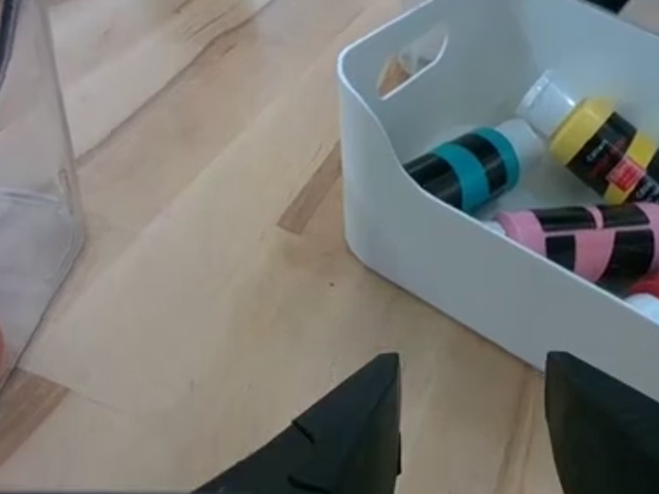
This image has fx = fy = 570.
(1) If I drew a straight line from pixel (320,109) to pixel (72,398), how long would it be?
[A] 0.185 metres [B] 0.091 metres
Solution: [A]
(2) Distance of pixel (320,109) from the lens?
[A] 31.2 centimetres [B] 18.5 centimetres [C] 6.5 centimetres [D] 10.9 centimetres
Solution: [A]
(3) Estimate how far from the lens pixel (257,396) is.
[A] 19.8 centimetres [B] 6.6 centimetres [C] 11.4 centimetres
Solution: [A]
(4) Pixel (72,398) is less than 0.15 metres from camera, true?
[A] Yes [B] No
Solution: [B]
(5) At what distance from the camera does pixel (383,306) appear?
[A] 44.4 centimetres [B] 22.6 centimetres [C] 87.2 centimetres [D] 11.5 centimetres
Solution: [B]
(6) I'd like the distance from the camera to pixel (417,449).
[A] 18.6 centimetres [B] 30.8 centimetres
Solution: [A]
